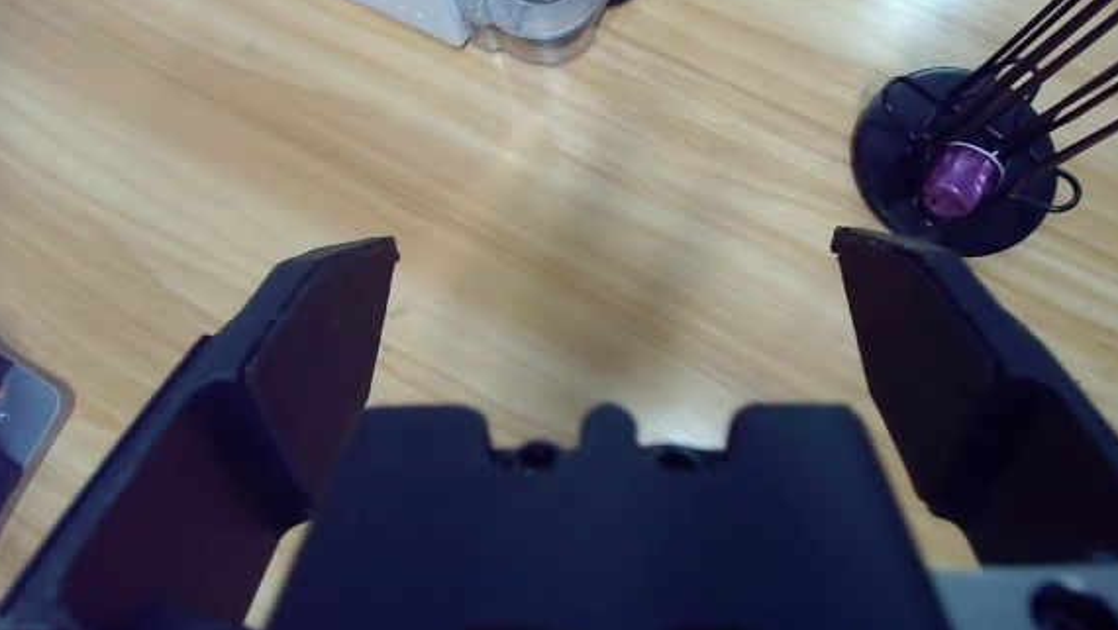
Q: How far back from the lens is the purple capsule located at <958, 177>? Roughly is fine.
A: About 11in from the camera.
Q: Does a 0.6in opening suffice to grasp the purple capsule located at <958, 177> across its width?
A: No
